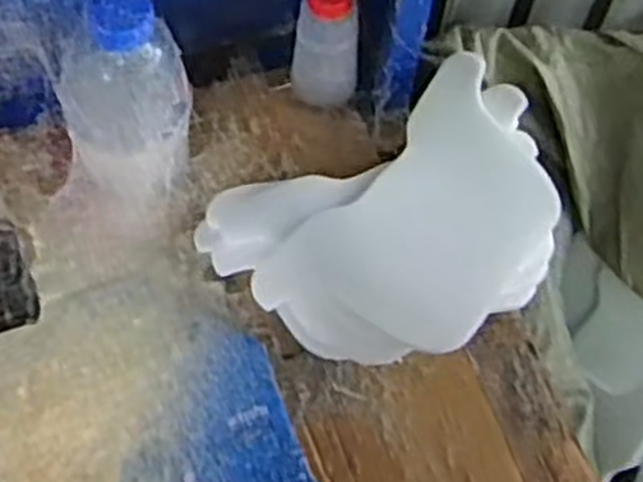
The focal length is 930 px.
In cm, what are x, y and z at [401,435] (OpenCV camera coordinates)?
(5.3, 12.8, 62.3)

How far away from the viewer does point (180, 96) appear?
626 mm

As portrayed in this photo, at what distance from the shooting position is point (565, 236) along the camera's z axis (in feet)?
2.877

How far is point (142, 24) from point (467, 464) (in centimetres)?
34.9

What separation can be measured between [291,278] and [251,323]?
43 mm

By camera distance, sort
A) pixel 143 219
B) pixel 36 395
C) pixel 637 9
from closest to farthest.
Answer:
pixel 36 395 < pixel 143 219 < pixel 637 9

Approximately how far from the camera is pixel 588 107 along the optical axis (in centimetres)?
89.8

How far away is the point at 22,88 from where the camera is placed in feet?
2.390

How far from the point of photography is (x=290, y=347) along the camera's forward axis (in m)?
0.646

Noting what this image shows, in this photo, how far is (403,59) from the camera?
69.9 centimetres

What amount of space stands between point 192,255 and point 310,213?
0.095 meters

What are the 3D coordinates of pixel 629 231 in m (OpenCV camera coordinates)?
(0.288, -0.009, 0.869)

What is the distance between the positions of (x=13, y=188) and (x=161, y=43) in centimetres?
17.9

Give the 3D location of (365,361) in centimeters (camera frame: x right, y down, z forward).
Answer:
(3.0, 8.1, 63.8)

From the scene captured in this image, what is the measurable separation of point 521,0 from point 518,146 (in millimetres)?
269

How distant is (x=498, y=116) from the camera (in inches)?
28.21

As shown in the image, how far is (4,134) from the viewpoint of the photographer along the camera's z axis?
2.346 feet

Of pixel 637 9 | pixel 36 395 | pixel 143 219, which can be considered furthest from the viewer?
pixel 637 9

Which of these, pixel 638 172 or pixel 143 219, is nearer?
pixel 143 219

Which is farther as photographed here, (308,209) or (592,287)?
(592,287)

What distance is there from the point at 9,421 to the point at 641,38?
67.9 centimetres

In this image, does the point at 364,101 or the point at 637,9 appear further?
the point at 637,9

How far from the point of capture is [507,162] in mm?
686
